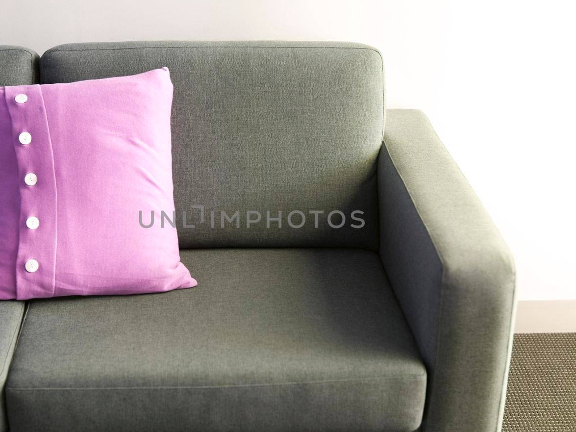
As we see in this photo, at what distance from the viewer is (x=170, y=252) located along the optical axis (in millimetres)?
1609

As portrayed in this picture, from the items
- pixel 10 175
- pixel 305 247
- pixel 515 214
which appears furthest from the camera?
pixel 515 214

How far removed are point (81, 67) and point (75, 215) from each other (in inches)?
17.0

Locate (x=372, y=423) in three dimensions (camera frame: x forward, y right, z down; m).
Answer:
(1.39, 0.17, 0.41)

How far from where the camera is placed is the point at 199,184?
178cm

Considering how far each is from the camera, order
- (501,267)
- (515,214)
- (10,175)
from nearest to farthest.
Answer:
(501,267) → (10,175) → (515,214)

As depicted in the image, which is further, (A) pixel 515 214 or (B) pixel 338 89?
(A) pixel 515 214

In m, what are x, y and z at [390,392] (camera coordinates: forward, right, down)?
(1.37, 0.20, 0.34)

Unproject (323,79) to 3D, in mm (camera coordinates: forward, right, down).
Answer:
(1781, 90, -346)

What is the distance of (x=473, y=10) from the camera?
203 cm

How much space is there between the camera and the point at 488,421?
143 centimetres

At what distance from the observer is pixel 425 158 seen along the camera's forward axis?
5.62ft

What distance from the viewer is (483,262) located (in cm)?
131

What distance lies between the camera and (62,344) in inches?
55.3

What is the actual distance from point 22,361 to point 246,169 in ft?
2.36

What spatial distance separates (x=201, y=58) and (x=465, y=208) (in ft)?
2.50

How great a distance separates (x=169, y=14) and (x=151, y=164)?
59 cm

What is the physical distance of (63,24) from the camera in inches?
77.5

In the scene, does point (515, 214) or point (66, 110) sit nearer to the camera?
point (66, 110)

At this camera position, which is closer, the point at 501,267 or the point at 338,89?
the point at 501,267

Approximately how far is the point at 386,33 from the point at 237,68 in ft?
1.73

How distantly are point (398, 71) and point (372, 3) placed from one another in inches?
8.4

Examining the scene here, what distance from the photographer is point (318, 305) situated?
157 centimetres
